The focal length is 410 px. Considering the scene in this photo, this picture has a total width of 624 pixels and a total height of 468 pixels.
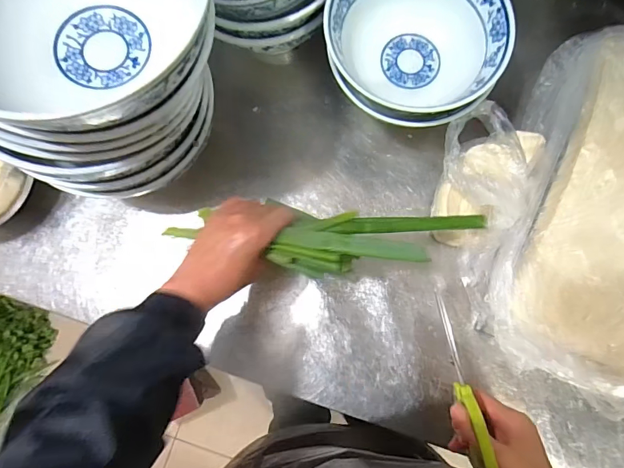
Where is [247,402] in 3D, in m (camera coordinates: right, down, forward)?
(-0.186, 0.490, 1.215)

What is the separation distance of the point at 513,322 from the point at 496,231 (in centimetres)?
10.4

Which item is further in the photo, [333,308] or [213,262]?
[333,308]

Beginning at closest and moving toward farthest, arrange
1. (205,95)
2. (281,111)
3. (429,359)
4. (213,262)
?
(213,262), (205,95), (429,359), (281,111)

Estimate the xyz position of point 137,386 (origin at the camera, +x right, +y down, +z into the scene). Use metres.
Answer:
(-0.116, 0.102, 0.282)

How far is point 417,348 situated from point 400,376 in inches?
1.56

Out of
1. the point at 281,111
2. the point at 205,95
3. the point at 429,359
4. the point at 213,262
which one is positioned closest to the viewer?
the point at 213,262

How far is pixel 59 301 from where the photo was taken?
52.9cm

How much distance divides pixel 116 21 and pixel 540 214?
0.471 m

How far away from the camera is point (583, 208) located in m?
0.438

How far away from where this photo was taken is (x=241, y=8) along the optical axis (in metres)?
0.429

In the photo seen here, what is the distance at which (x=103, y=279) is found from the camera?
532 millimetres

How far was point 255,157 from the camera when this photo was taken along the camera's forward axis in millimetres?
557

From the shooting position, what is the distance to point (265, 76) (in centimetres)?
57.2

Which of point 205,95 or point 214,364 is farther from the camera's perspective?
point 214,364

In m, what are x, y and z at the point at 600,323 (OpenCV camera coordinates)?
(0.319, 0.099, 0.439)

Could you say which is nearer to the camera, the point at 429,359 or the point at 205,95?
the point at 205,95

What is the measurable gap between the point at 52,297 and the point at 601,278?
64.1 cm

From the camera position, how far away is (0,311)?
119.3cm

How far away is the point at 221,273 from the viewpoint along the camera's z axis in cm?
37.3

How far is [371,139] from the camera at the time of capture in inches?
21.42

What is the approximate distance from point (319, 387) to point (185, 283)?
0.231 meters

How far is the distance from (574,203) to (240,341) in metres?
0.422
